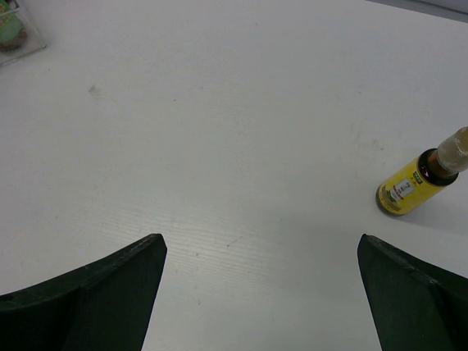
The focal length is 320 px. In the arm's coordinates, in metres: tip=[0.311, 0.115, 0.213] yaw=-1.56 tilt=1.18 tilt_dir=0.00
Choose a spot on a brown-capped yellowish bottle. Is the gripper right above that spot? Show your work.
Brown-capped yellowish bottle: at (436, 168)
Where the gripper would land: (255, 276)
Error right in the image ≈ 0.151 m
Error up in the image ≈ 0.080 m
Image right, in the arm's axes = (cos(yaw), sin(yaw)) = (cos(-1.56), sin(-1.56)) = (0.011, -1.000)
Image up, in the arm's axes = (-sin(yaw), cos(yaw)) = (1.000, 0.011)
Move = error right × image right + error up × image up = 0.151 × (0.011, -1.000) + 0.080 × (1.000, 0.011) = (0.082, -0.150) m
Goal = tip + move = (0.311, 0.115) + (0.082, -0.150) = (0.393, -0.035) m
Length of the move = √(0.082² + (-0.150)²) = 0.171 m
Lined up (within 0.02 m)? 0.171 ≥ 0.02, so no
